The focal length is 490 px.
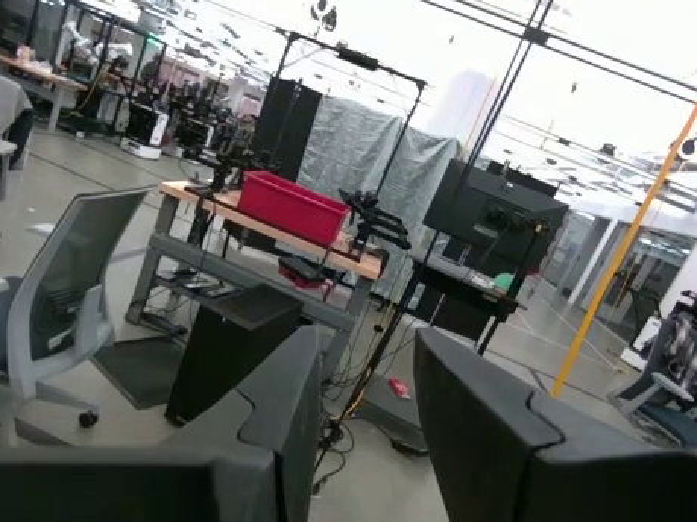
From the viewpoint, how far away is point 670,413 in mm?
3542

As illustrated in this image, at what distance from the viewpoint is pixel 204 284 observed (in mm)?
2855

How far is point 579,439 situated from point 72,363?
1.791 metres

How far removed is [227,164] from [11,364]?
1.697 m

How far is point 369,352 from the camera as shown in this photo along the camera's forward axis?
3.096 m

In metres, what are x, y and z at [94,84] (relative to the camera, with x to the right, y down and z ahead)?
(-2.850, -1.989, 5.292)

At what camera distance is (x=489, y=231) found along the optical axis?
8.174ft

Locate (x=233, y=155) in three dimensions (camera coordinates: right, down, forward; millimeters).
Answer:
(-675, -615, 2816)

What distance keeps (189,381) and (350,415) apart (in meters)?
1.035

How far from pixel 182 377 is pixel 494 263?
62.76 inches

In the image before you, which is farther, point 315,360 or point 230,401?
point 315,360

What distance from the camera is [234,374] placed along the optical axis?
1.987 metres

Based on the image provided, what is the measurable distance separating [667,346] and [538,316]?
1.392 meters

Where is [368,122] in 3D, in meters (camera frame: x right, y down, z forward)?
(0.179, -1.313, 4.653)

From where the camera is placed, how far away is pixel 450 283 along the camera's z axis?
8.602 feet

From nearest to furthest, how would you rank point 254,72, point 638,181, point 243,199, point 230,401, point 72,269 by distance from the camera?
point 230,401
point 72,269
point 243,199
point 638,181
point 254,72

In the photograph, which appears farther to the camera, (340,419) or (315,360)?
(340,419)

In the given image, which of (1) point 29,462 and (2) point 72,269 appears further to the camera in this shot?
(2) point 72,269

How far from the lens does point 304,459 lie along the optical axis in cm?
7.8

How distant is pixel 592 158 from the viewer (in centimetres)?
457.4

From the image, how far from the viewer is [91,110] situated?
216.20 inches

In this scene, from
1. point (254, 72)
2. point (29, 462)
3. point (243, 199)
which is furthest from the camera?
point (254, 72)

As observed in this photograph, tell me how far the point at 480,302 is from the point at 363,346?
856mm
